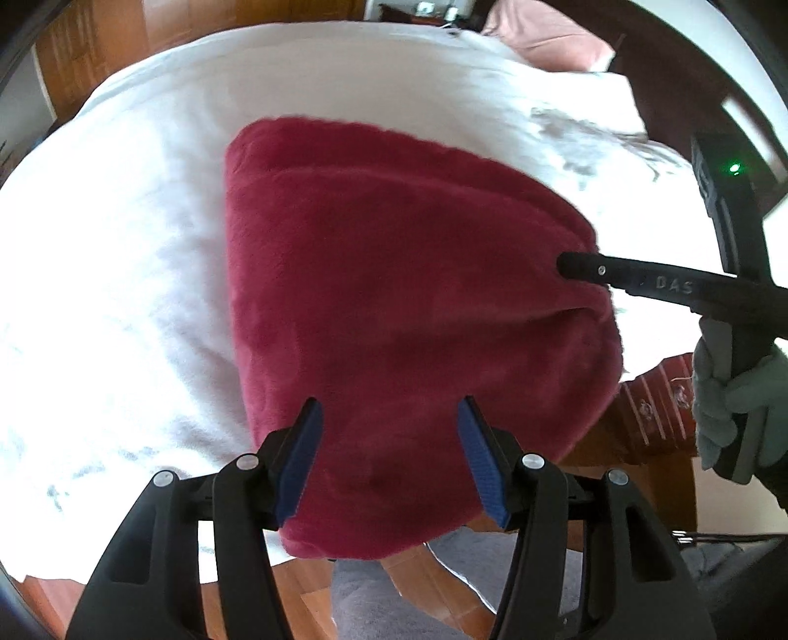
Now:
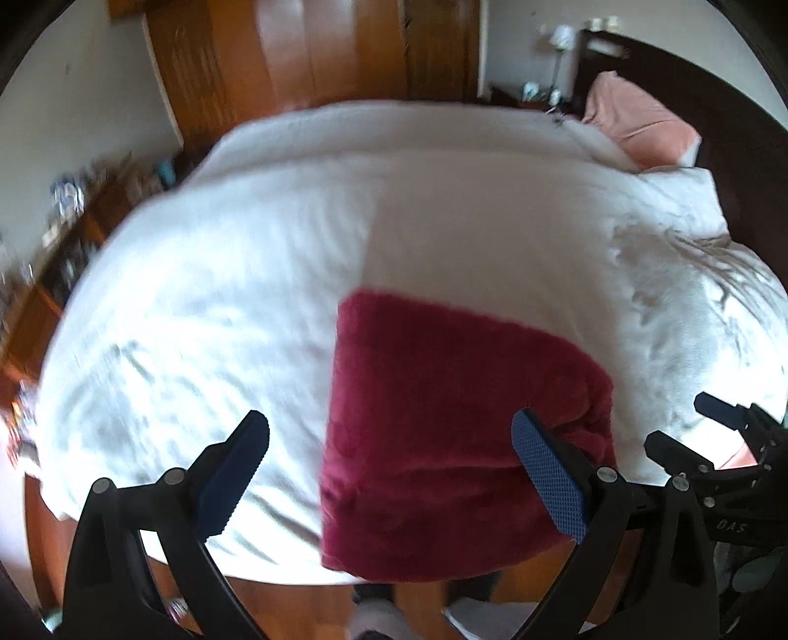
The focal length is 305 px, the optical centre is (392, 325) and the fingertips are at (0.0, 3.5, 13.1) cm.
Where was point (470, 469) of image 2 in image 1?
[474, 326]
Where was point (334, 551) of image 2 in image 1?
[300, 531]
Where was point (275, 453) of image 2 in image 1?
[174, 396]
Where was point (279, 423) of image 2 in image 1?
[170, 352]
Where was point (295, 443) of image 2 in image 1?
[197, 373]
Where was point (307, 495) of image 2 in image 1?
[229, 444]
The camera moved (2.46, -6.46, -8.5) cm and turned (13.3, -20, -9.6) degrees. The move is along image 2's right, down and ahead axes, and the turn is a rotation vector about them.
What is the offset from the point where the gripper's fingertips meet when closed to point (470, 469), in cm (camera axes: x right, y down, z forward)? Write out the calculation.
Match in image 1: (474, 326)
Lens distortion: too large to triangulate
Depth by eye ≈ 26.9 cm
Right of the camera ≈ 7.6 cm
Down from the camera ≈ 14.1 cm
From the fingertips = (right, down, depth) − fingertips = (7.6, 14.1, 26.9) − (0.0, 3.5, 13.1) = (7.6, 10.6, 13.8) cm
Between the fingers? no
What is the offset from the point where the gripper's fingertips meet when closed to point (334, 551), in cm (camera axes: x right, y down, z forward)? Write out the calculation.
Match in image 1: (300, 531)
Lens distortion: too large to triangulate
Depth by eye ≈ 22.7 cm
Right of the camera ≈ -5.5 cm
Down from the camera ≈ 21.4 cm
From the fingertips = (right, down, depth) − fingertips = (-5.5, 21.4, 22.7) − (0.0, 3.5, 13.1) = (-5.5, 17.9, 9.6) cm
Between the fingers? no
